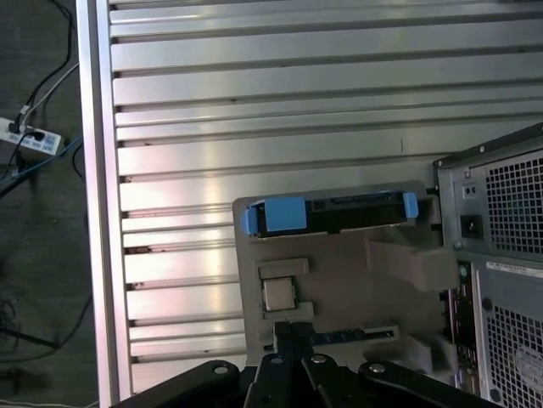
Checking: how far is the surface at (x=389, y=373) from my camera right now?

10.8 cm

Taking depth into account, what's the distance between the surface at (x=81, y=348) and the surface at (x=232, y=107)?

118.1 cm

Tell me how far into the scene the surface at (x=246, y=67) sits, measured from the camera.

38.5 cm

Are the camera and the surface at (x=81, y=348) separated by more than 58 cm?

Yep

